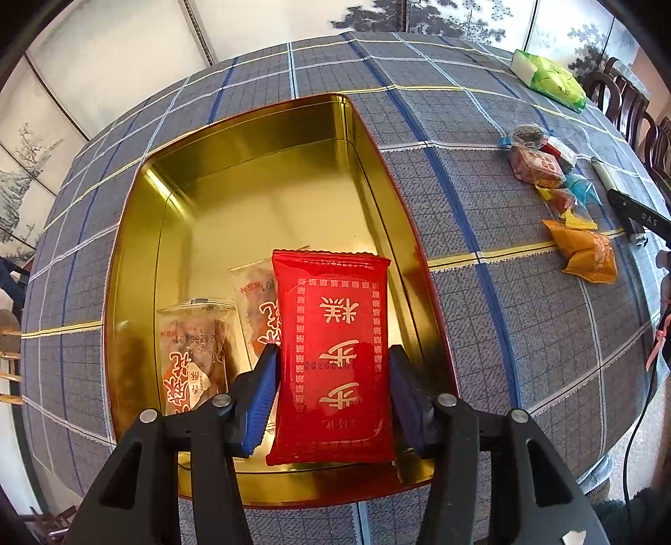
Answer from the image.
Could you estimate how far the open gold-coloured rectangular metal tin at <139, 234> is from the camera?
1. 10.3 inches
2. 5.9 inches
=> 2
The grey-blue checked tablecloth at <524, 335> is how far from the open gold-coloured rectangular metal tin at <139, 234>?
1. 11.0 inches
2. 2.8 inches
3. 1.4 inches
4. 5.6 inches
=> 1
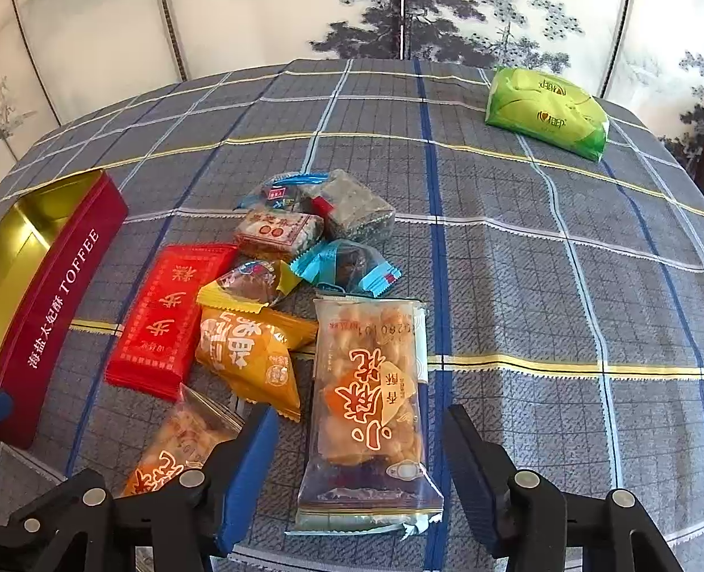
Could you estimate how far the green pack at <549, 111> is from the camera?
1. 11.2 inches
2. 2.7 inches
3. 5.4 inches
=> 1
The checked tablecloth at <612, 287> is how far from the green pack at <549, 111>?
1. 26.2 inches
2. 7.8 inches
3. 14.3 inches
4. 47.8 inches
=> 2
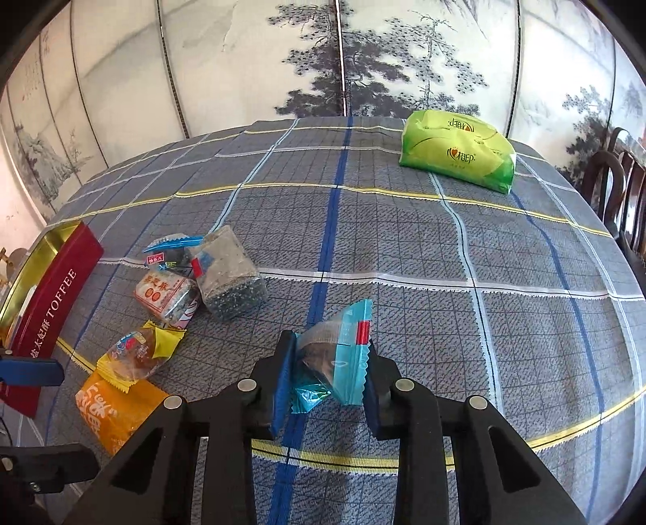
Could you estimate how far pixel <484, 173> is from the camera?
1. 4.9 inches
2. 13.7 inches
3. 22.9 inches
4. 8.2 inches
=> 4
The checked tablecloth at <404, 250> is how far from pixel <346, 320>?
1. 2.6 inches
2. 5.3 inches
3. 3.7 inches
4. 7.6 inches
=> 3
